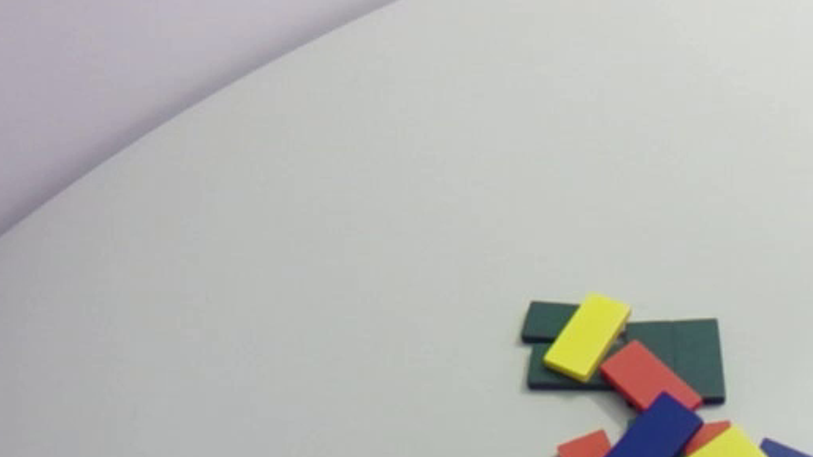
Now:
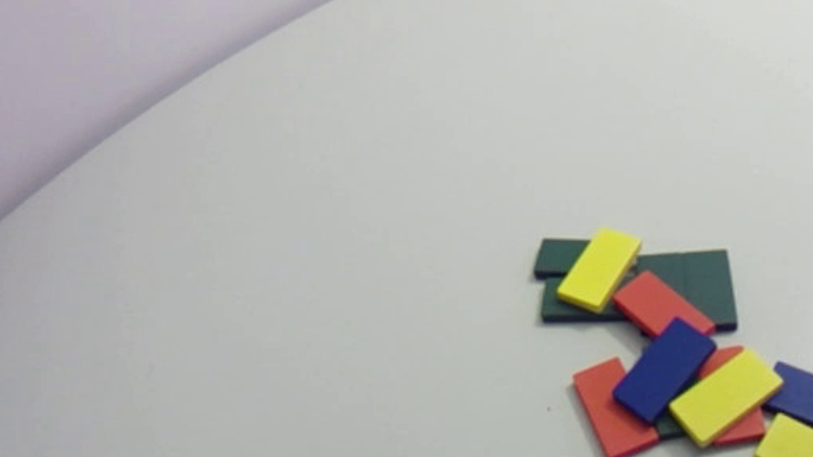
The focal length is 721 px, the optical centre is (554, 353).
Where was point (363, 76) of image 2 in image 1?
[356, 115]
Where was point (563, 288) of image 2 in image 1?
[550, 355]
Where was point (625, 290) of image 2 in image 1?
[613, 359]
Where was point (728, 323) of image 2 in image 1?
[715, 397]
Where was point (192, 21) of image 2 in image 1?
[187, 48]
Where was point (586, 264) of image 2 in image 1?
[574, 330]
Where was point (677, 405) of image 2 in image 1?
out of view
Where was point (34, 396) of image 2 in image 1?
[20, 430]
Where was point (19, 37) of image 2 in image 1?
[13, 58]
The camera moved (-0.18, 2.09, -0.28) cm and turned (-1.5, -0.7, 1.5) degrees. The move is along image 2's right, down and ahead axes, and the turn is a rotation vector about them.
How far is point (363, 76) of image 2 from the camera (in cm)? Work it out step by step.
In image 1: (356, 115)
Lens distortion: too large to triangulate
Estimated depth: about 47.1 cm
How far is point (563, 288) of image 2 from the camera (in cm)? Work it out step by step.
In image 1: (550, 355)
Lens distortion: small
With the camera's turn undone = (550, 355) rotated by (1.5, 0.7, -1.5) degrees = (559, 336)
Shift in y = 336 - 288 = 48 px
Pixels from centre = 336 - 353 = -17 px
Depth = (focal length * move down - pixels from centre * move ahead) / shift = (721 * 2.09 - (-17) * (-0.28)) / 48 = (1506.89 - 4.76) / 48 = 1502.13 / 48 = 31.3 cm
